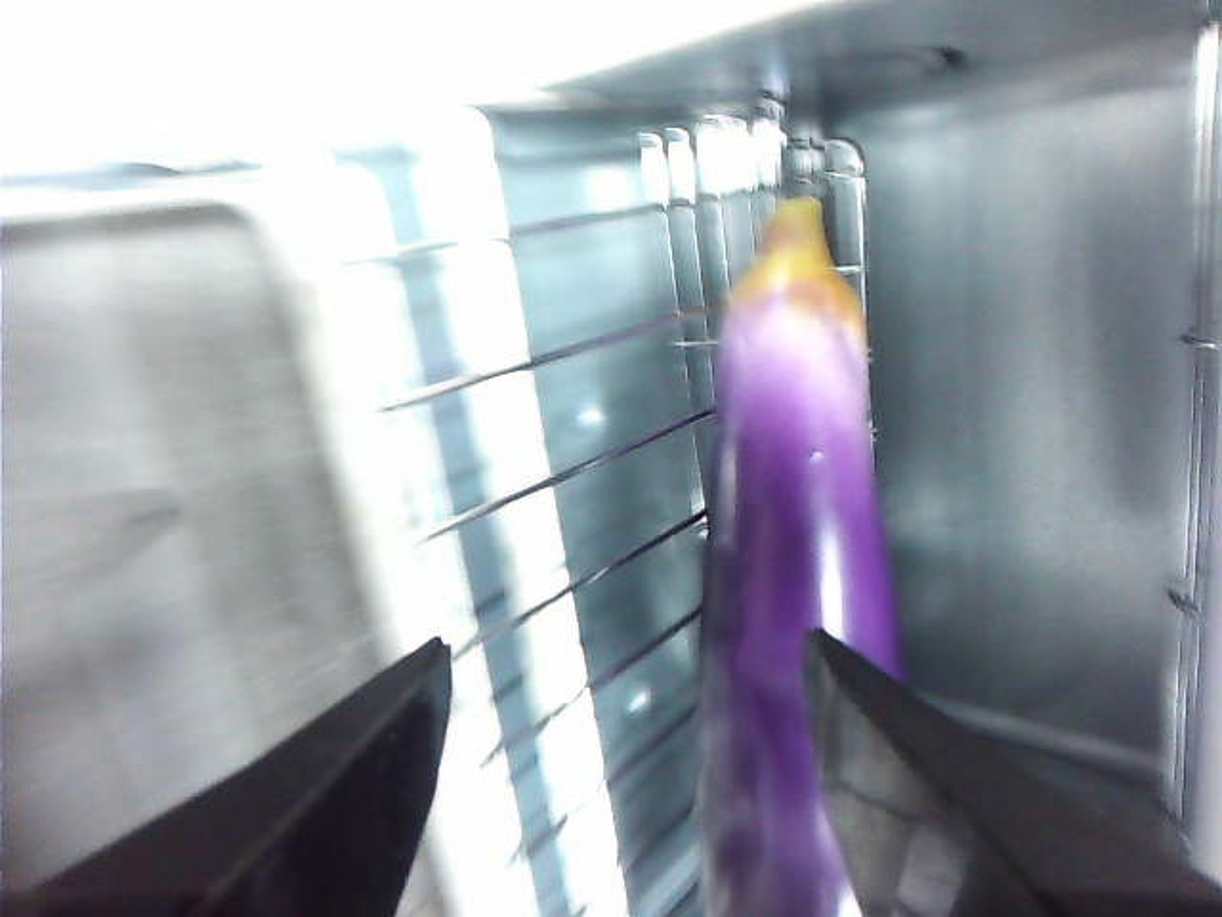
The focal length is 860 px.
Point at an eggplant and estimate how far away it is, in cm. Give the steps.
Location: (793, 575)
Endpoints: (710, 557), (886, 560)
Size in the image = sqrt((886 - 710)^2 + (560 - 557)^2) = 176 px
Real size: about 3.7 cm
Depth = focal length * real size / size in the image = 860 * 3.7 / 176 = 18.1 cm
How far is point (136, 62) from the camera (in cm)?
16.7
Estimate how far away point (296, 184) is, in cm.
19.3
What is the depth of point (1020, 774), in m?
0.082
